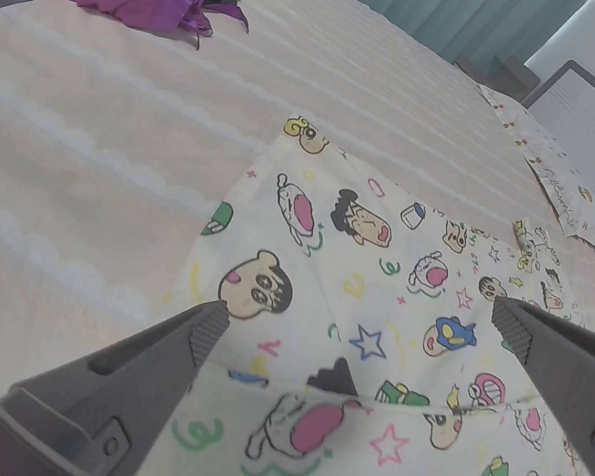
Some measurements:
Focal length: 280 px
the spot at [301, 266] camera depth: 197 mm
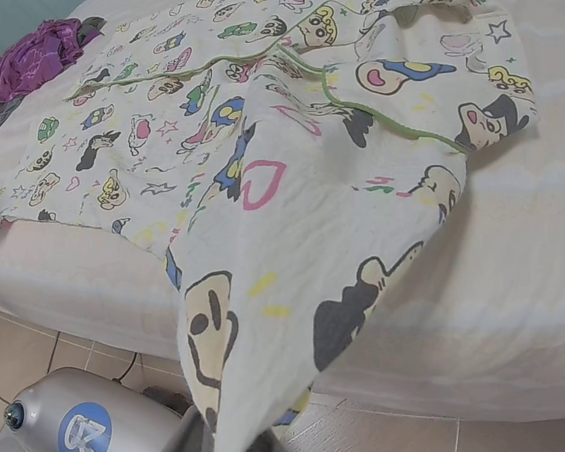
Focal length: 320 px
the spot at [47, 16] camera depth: 1489 mm
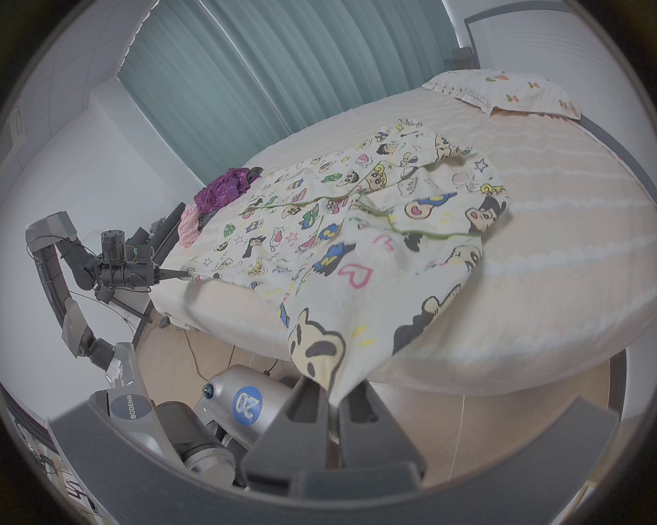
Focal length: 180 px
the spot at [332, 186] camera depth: 328 mm
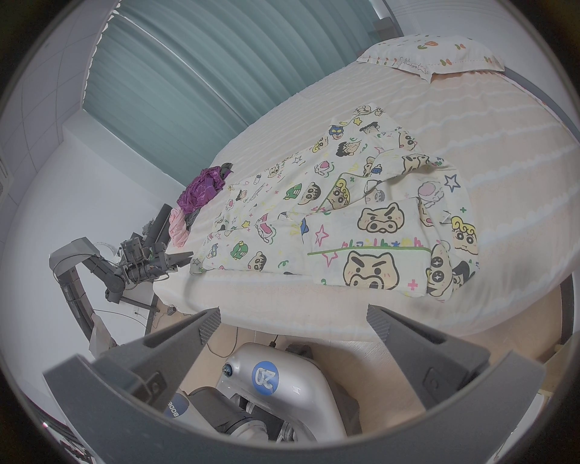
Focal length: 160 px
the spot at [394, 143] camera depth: 222 mm
